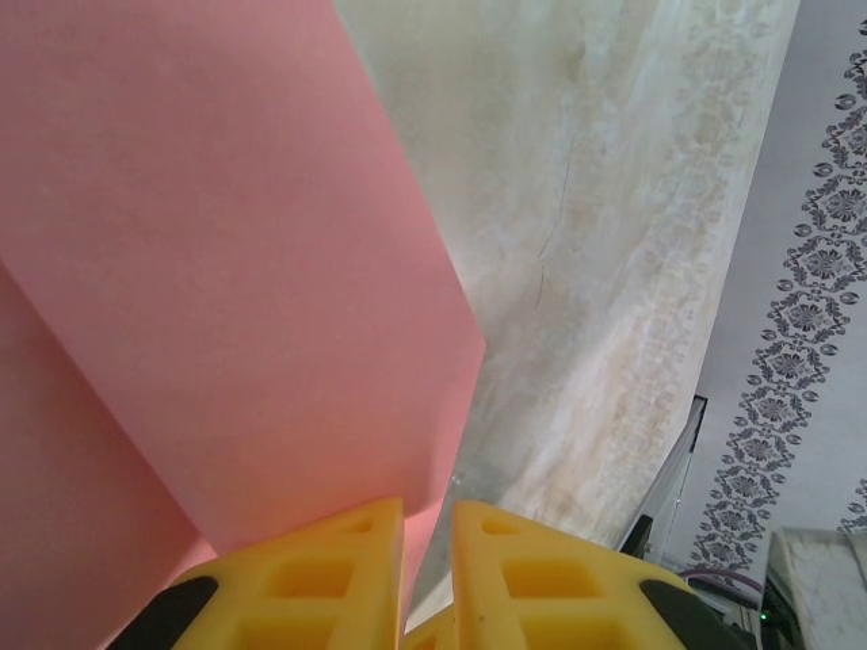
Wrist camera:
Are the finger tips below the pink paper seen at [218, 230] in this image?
Yes.
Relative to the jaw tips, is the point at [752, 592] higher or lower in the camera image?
Lower.
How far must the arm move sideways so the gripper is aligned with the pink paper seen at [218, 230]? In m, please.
Left: 0.027m.
